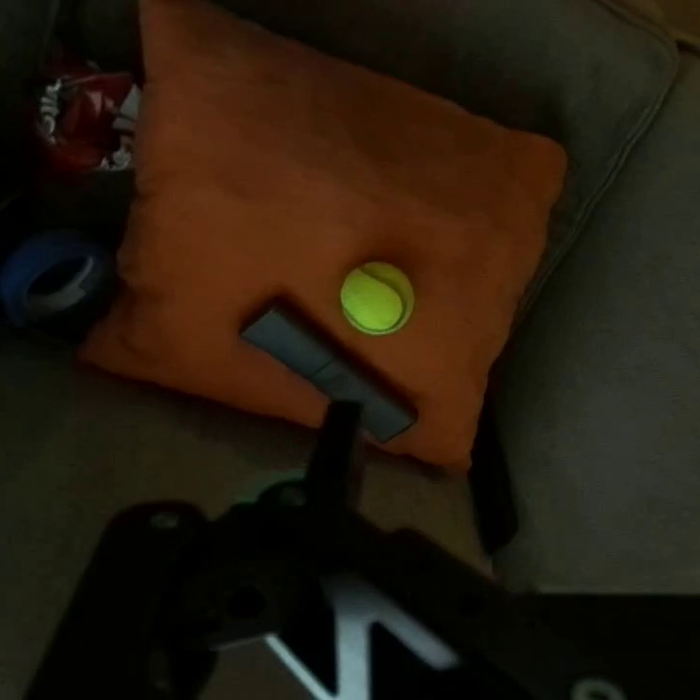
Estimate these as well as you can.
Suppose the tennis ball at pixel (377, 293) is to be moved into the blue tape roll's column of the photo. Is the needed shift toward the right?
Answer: no
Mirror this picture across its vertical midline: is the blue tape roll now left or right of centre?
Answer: right
